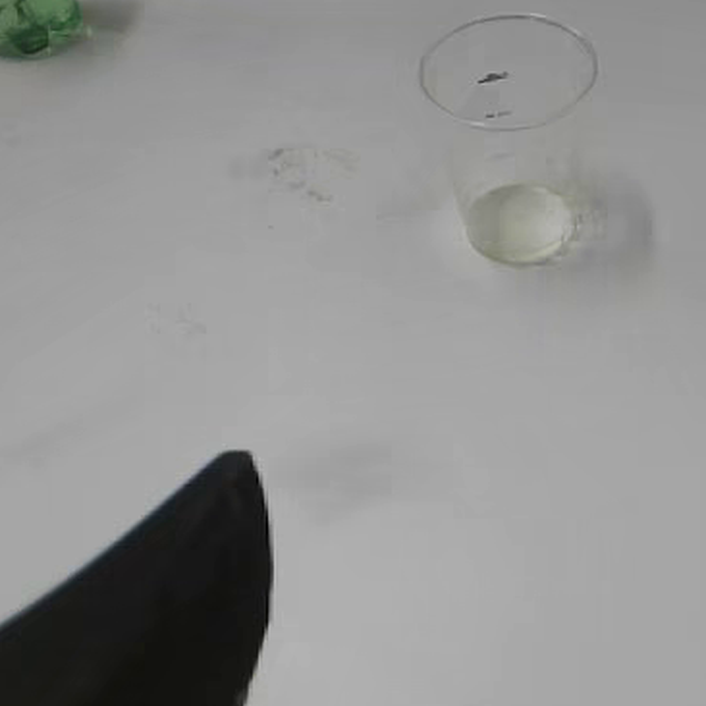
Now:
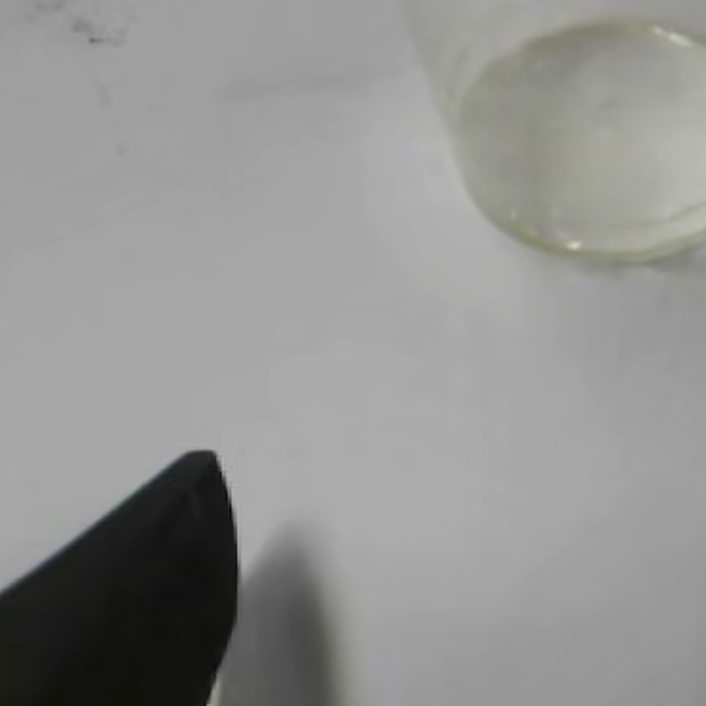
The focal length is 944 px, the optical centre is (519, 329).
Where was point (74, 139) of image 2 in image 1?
[322, 235]
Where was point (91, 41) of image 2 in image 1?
[318, 198]
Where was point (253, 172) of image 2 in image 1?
[392, 243]
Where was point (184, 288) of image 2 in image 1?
[376, 282]
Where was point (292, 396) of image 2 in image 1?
[421, 311]
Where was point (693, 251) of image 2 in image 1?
[550, 259]
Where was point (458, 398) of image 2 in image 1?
[475, 308]
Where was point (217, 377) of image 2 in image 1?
[394, 307]
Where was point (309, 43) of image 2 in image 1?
[404, 195]
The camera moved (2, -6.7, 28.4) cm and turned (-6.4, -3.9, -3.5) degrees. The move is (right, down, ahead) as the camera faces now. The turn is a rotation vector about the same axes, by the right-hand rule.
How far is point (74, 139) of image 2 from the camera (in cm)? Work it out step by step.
Match in image 1: (322, 235)
Lens distortion: small
Without the rotation = (322, 235) rotated by (6.4, 3.9, 3.5) degrees = (395, 119)
Disparity in x = 395 − 74 = 321 px
Pixels from centre = 395 − 519 = -124 px
Depth = (focal length × move right − pixels from centre × move ahead) / disparity = (944 × 2 − (-124) × 28.4) / 321 = (1888 − (-3521.6)) / 321 = 5409.6 / 321 = 16.9 cm
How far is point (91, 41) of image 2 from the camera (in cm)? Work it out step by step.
Match in image 1: (318, 198)
Lens distortion: small
Without the rotation = (318, 198) rotated by (6.4, 3.9, 3.5) degrees = (392, 80)
Disparity in x = 392 − 91 = 301 px
Pixels from centre = 392 − 519 = -127 px
Depth = (focal length × move right − pixels from centre × move ahead) / disparity = (944 × 2 − (-127) × 28.4) / 301 = (1888 − (-3606.8)) / 301 = 5494.8 / 301 = 18.3 cm
